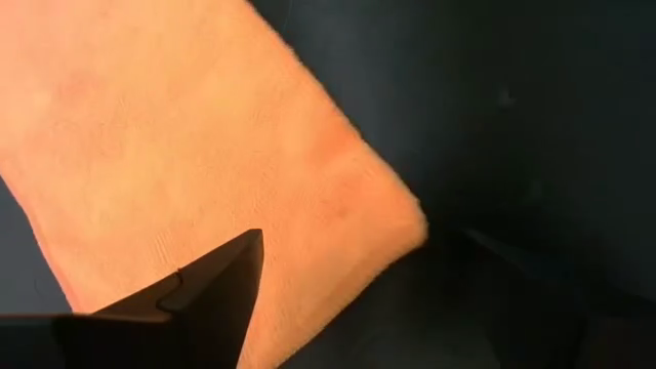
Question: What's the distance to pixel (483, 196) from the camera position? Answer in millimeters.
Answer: About 109 millimeters.

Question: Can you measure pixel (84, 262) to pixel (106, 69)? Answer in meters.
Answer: approx 0.087 meters

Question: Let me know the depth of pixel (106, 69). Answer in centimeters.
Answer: 14.7 centimeters.

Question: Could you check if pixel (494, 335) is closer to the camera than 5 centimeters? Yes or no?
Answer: no

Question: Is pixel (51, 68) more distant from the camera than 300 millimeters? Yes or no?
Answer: no

